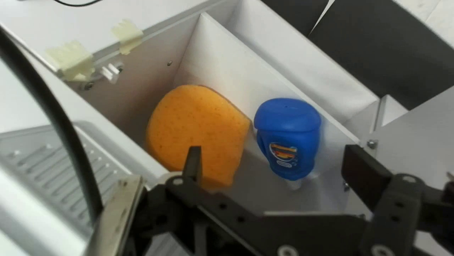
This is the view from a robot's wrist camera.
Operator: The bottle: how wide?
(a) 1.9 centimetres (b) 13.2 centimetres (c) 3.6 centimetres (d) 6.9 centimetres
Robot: d
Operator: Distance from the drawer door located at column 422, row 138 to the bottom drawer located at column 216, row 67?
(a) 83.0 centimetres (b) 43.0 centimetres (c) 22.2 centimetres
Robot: c
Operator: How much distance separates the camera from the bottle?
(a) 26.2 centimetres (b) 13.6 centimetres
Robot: a
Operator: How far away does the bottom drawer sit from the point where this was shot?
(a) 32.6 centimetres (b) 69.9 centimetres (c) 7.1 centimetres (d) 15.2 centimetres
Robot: a
